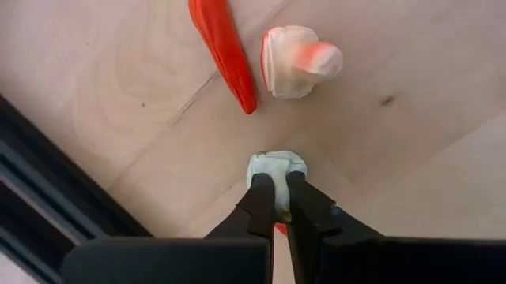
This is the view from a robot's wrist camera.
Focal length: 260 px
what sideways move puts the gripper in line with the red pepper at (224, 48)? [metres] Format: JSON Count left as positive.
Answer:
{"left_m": 0.02}
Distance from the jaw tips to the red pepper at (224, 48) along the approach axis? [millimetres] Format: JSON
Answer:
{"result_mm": 15}
